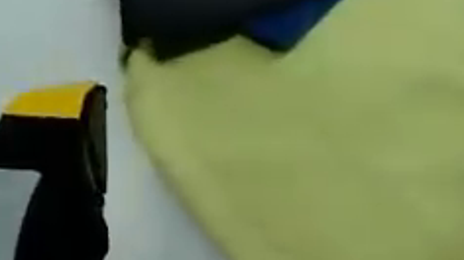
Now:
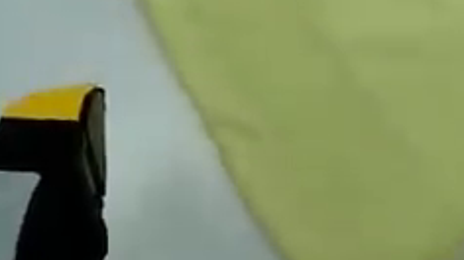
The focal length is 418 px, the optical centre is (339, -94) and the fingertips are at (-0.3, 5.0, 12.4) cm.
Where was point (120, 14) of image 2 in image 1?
[138, 185]
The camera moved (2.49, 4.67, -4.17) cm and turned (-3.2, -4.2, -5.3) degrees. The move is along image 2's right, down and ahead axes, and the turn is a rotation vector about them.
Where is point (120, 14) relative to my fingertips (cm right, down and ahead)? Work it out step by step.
Match in image 1: (138, 185)
Lens distortion: too large to triangulate
Depth by eye ≈ 18.6 cm
Right of the camera ≈ -11.1 cm
Down from the camera ≈ 5.5 cm
Offset = (right, down, depth) - fingertips = (-11.1, 5.5, 18.6) - (-0.3, 5.0, 12.4) = (-10.8, 0.5, 6.2) cm
Between the fingers? no
